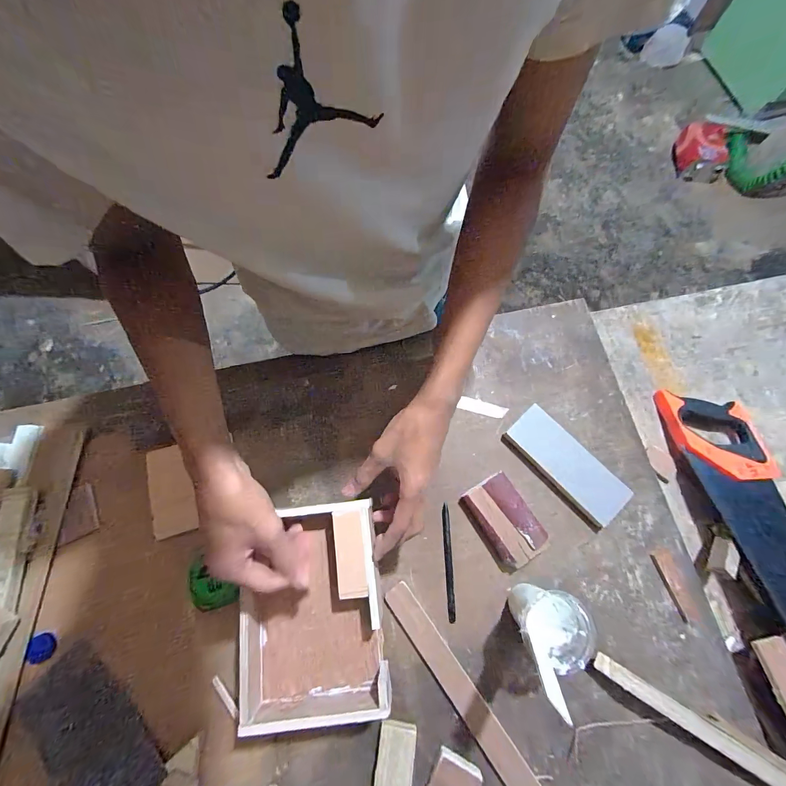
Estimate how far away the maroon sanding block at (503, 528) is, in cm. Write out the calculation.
Edge pixels: (477, 484), (530, 561)
Real size parallel to the image plane: about 12.1 cm
Apparent size = sqrt((530 - 477)^2 + (561 - 484)^2) = 93 px
Focal length: about 350 px
Distance = focal length * real size / apparent size = 350 * 12.1 / 93 = 45.5 cm
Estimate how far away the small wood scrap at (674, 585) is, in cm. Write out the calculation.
Edge pixels: (657, 549), (695, 622)
Real size parallel to the image plane: about 10.2 cm
Apparent size = sqrt((695 - 657)^2 + (622 - 549)^2) = 82 px
Distance = focal length * real size / apparent size = 350 * 10.2 / 82 = 43.5 cm
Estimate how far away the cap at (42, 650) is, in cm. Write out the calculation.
Edge pixels: (41, 632), (40, 663)
Real size parallel to the image plane: about 3.8 cm
Apparent size = sqrt((41 - 40)^2 + (663 - 632)^2) = 31 px
Distance = focal length * real size / apparent size = 350 * 3.8 / 31 = 42.9 cm
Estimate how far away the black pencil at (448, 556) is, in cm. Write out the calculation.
Edge pixels: (444, 502), (452, 623)
Real size parallel to the image plane: about 15.8 cm
Apparent size = sqrt((452 - 444)^2 + (623 - 502)^2) = 121 px
Distance = focal length * real size / apparent size = 350 * 15.8 / 121 = 45.7 cm
